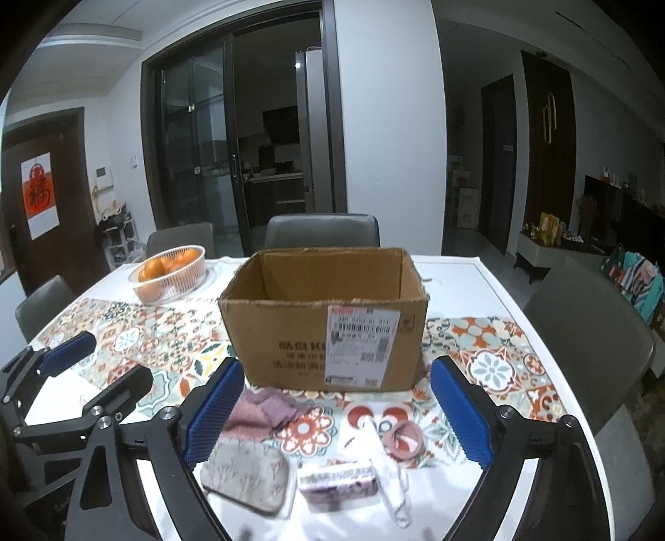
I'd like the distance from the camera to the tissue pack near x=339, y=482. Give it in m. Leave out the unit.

0.178

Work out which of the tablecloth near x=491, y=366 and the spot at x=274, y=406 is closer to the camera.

spot at x=274, y=406

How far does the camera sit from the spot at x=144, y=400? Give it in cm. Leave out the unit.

30.0

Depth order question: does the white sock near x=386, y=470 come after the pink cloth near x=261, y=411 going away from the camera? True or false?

False.

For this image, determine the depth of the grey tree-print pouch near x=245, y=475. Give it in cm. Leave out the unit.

20.3

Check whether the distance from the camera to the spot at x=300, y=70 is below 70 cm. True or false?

False.

